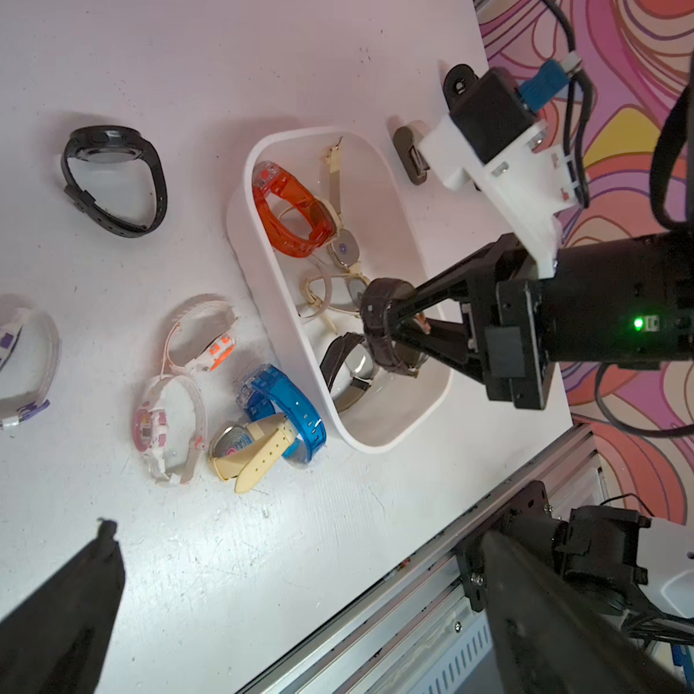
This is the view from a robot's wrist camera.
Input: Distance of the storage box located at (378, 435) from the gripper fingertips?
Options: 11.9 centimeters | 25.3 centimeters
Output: 25.3 centimeters
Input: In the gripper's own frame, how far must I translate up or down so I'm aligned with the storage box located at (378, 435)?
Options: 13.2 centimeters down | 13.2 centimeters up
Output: 13.2 centimeters down
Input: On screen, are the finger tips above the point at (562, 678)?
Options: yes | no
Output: yes
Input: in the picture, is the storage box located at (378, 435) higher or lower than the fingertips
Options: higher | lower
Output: higher
